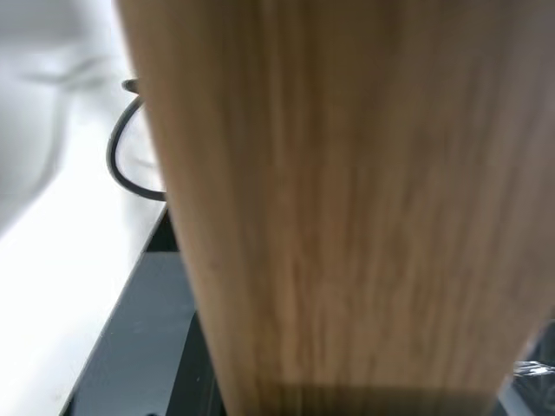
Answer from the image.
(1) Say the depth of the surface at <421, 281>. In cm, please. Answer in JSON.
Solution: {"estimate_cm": 5.6}
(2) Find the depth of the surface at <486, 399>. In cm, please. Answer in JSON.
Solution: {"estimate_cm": 6.9}
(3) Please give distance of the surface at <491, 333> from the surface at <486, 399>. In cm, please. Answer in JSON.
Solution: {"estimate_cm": 1.9}
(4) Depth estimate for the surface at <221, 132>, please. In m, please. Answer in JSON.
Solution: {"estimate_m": 0.048}
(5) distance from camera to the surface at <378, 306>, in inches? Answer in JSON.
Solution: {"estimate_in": 2.3}
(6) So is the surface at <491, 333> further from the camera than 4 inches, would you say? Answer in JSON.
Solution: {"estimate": false}
